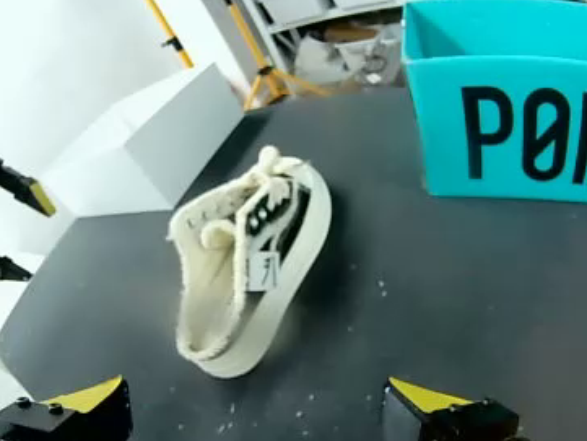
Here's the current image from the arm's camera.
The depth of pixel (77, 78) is 140.8 cm.
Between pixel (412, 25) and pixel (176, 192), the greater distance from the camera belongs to pixel (176, 192).
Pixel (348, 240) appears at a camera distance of 35.6 cm.
